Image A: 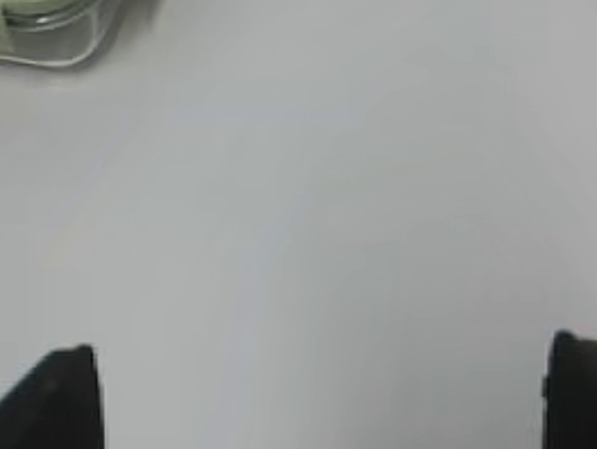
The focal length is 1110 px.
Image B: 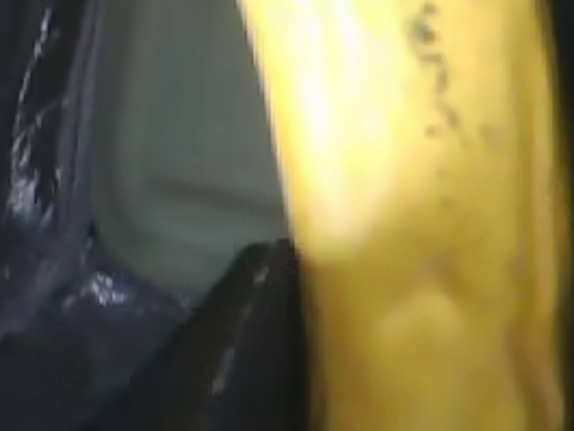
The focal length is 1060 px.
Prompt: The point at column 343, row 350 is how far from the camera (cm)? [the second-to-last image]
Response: Seen from the camera, the point at column 343, row 350 lies at a depth of 36.0 cm.

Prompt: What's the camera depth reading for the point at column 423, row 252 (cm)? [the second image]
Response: The range from the camera to the point at column 423, row 252 is 10.1 cm.

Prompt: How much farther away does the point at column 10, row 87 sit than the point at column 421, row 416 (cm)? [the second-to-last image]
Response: The extra depth of the point at column 10, row 87 over the point at column 421, row 416 is 7.8 cm.

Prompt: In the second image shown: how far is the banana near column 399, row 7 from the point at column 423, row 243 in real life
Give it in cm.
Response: Taking depth into account, the point at column 423, row 243 and the banana near column 399, row 7 are 2.2 cm apart.

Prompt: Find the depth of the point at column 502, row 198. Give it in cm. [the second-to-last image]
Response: The distance from the camera to the point at column 502, row 198 is 38.8 cm.

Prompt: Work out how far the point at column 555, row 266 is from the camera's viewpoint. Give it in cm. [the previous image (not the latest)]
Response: Along the camera's viewing axis, the point at column 555, row 266 is 37.3 cm out.

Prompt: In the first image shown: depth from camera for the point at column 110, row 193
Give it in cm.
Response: The distance from the camera to the point at column 110, row 193 is 39.8 cm.

